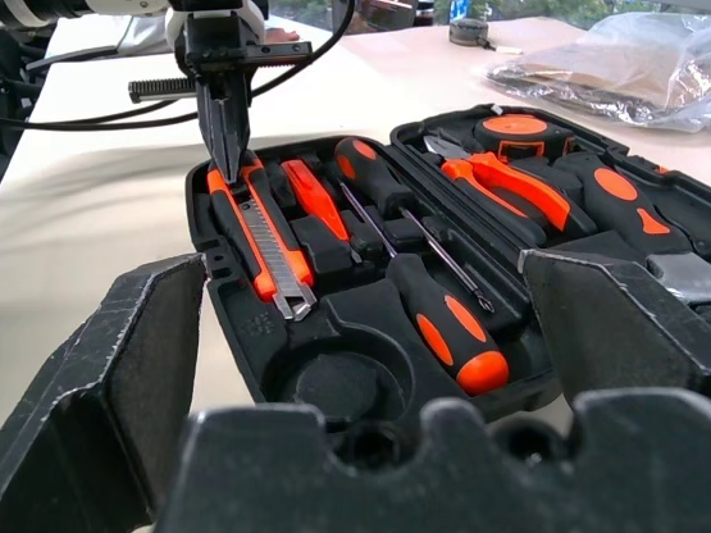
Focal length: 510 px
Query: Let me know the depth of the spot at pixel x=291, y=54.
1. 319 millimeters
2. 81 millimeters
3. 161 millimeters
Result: 1.
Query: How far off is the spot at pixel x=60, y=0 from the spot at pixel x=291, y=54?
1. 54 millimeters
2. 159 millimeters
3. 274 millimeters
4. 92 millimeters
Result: 2.
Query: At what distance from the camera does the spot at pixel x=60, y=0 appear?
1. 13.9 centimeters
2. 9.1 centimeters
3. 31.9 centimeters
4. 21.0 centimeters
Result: 3.
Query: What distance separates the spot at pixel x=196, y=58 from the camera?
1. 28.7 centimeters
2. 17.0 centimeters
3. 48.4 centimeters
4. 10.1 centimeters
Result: 1.
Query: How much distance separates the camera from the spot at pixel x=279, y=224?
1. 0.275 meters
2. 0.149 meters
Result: 1.
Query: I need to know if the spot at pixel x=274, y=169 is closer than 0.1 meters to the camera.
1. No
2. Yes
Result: 1.
